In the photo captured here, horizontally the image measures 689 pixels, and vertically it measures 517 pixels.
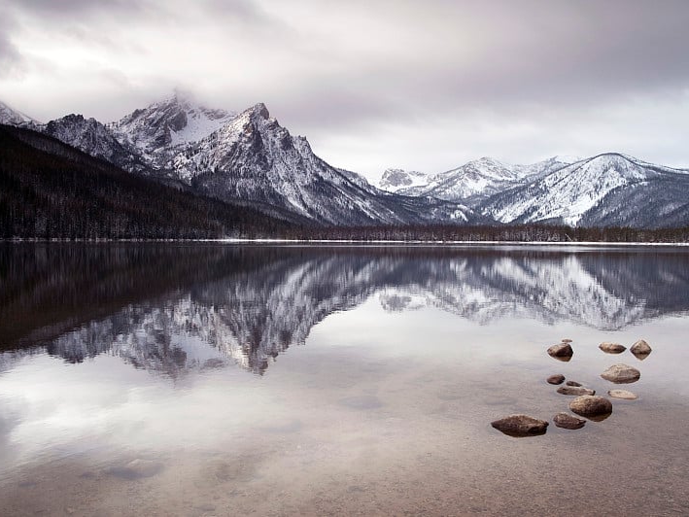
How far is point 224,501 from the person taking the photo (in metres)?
11.2

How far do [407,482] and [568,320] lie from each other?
29791 millimetres

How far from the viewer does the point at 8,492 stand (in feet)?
37.6

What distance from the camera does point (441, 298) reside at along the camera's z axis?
48987 mm

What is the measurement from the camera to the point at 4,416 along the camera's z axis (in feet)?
53.3

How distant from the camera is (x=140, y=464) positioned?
13054mm

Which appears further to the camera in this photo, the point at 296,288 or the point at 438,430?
the point at 296,288

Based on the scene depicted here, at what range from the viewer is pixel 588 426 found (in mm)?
16025

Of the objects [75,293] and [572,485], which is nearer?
[572,485]

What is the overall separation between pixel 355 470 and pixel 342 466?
366 mm

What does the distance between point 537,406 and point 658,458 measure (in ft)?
14.9

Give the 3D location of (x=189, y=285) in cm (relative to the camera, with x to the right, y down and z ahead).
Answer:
(-1643, 284, 5448)

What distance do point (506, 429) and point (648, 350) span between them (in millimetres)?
15829

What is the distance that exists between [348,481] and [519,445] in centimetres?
530

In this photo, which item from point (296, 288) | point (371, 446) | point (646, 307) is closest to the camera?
point (371, 446)

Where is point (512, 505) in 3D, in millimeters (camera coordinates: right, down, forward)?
(3623, 5335, 11083)

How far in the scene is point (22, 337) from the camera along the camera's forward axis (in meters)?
27.5

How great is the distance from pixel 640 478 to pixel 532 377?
9.35 m

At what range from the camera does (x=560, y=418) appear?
16.1m

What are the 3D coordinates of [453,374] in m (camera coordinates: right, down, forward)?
(4.67, 4.99, 22.09)

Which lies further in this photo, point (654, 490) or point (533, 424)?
point (533, 424)

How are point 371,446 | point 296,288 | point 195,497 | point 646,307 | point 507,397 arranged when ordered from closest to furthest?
point 195,497 → point 371,446 → point 507,397 → point 646,307 → point 296,288

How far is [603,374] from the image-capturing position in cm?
2198
